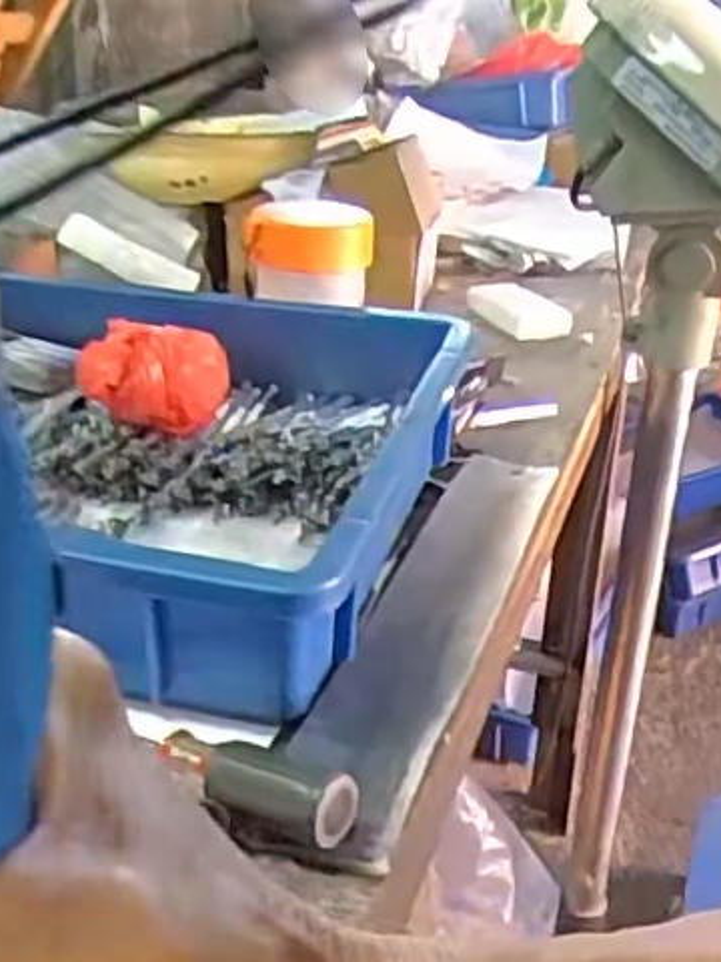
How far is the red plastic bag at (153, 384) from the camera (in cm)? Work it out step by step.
Edges: (74, 377), (231, 377)
Real span ≈ 8.3 cm
Apparent span = 231 - 74 = 157 px
Focal length ≈ 1130 px
Distance from the camera = focal length * real span / apparent span = 1130 * 8.3 / 157 = 59.7 cm
